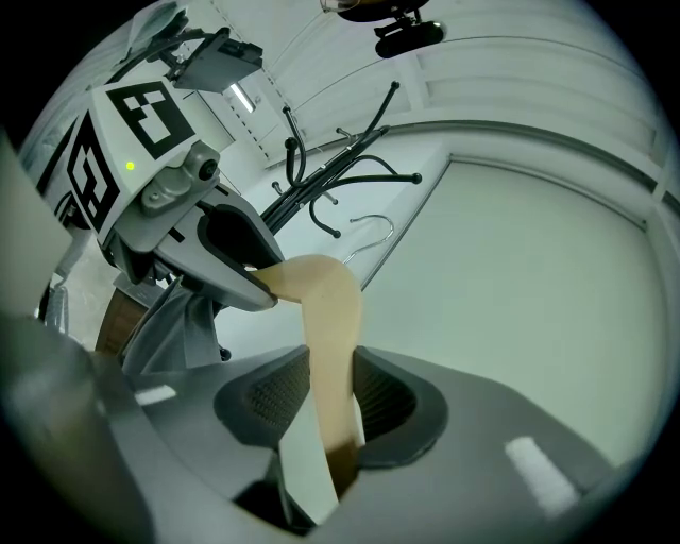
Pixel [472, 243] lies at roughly 547 millimeters from the camera.
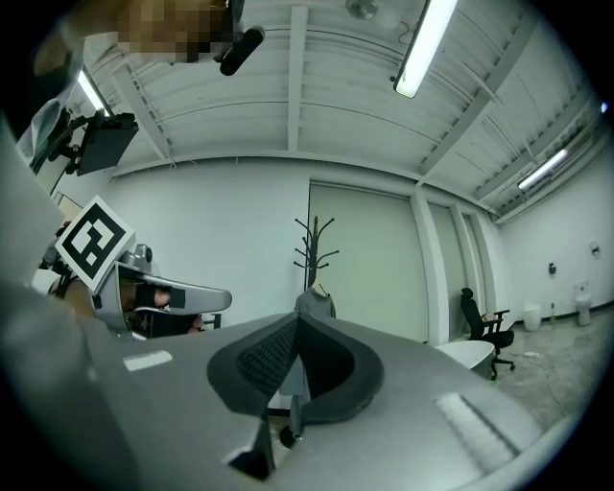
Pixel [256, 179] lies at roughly 1633 millimeters from the camera.
